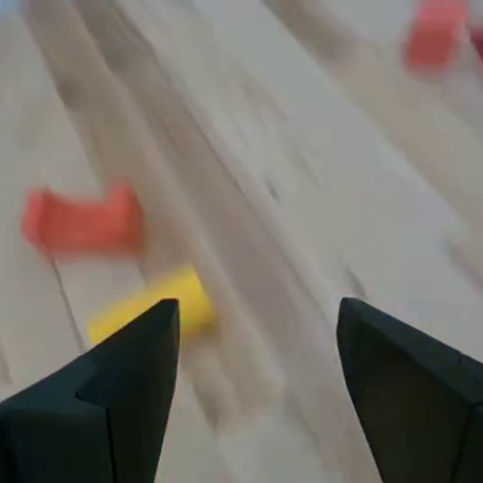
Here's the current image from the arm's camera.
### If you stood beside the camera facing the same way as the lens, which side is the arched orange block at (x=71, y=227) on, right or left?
left

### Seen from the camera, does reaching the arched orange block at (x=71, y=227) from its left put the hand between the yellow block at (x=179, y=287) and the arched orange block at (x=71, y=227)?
no

